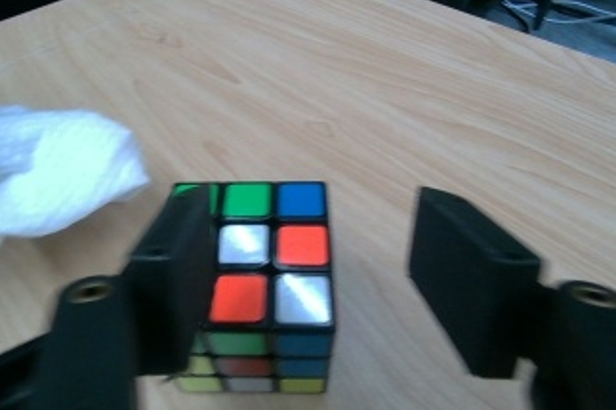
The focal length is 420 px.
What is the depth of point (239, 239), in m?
0.114
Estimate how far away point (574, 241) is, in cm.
19.1
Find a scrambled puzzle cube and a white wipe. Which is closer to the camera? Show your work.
Scrambled puzzle cube: pixel (266, 336), depth ≈ 9.8 cm
White wipe: pixel (35, 166), depth ≈ 14.8 cm
Depths: 9.8 < 14.8
Closer to the camera: scrambled puzzle cube
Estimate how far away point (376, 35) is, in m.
0.324
